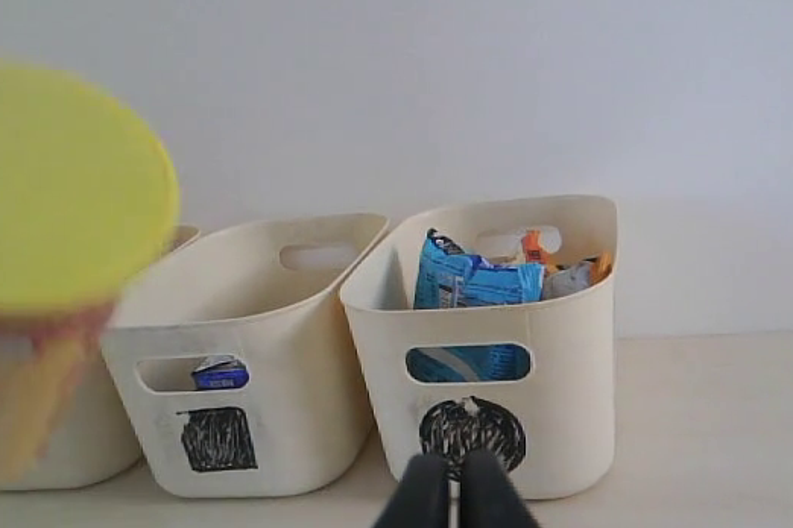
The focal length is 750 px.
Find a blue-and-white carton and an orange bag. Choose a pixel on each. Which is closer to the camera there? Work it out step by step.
Blue-and-white carton: at (221, 372), depth ≈ 50.2 cm
Orange bag: at (532, 248), depth ≈ 59.3 cm
Depths: 50.2 < 59.3
Answer: blue-and-white carton
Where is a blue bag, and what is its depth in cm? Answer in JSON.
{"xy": [471, 279], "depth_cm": 50.5}
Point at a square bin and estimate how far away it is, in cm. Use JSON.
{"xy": [252, 352], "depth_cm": 48.3}
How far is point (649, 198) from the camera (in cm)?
63.7
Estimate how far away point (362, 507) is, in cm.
51.6
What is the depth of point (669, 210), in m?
0.639
